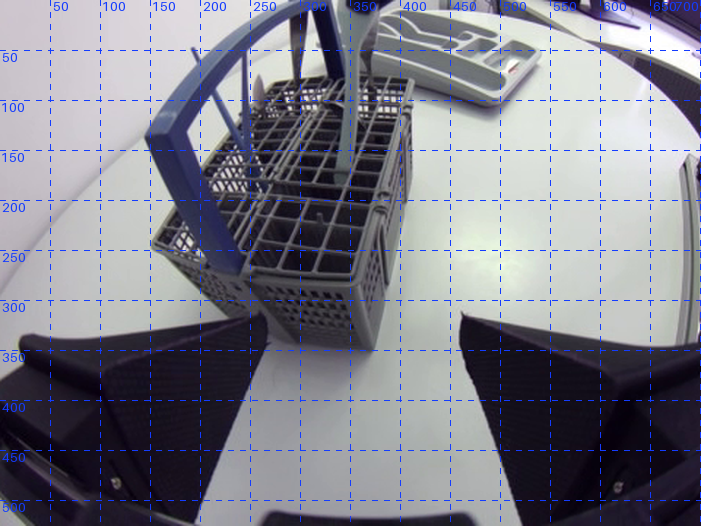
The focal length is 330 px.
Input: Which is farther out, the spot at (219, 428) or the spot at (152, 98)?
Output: the spot at (152, 98)
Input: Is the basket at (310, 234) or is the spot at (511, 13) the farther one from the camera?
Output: the spot at (511, 13)
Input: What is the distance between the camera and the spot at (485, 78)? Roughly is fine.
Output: about 44 centimeters
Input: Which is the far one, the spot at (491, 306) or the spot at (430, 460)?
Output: the spot at (491, 306)
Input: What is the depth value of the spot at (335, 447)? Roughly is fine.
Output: about 22 centimeters
